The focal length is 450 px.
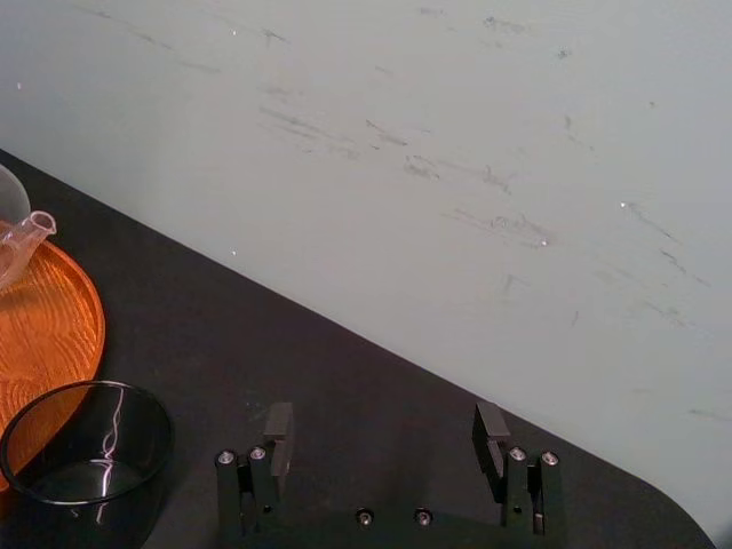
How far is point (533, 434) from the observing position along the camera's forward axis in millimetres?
402

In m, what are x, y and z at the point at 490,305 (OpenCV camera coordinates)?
(0.107, 0.022, 0.396)

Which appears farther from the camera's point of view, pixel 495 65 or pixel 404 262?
pixel 404 262

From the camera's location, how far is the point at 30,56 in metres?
0.45

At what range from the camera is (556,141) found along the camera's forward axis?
33.6 cm

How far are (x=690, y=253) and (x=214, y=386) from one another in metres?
0.36

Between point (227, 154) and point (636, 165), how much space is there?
0.34 metres

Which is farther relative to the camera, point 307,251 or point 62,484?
point 307,251

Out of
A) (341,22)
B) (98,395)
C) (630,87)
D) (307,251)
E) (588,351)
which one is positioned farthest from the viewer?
(307,251)

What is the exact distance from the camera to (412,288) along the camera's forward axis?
411mm

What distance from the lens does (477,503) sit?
0.31 metres

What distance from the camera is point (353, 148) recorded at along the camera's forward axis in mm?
381

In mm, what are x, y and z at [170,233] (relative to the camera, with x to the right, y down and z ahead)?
(-207, -50, 471)

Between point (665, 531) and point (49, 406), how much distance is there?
43.2 cm

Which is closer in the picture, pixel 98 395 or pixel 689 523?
pixel 98 395

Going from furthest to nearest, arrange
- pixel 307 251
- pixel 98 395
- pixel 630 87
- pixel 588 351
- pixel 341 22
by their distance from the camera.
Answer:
pixel 307 251 > pixel 588 351 > pixel 341 22 > pixel 630 87 > pixel 98 395

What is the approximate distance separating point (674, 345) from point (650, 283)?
5.9 centimetres

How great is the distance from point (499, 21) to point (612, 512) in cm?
38.2

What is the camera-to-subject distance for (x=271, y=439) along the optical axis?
159 mm

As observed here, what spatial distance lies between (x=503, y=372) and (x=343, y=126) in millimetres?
261

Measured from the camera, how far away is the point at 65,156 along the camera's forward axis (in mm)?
482

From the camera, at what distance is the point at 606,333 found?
1.231ft

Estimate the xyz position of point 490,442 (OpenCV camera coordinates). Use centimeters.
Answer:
(4.3, 5.7, 15.9)
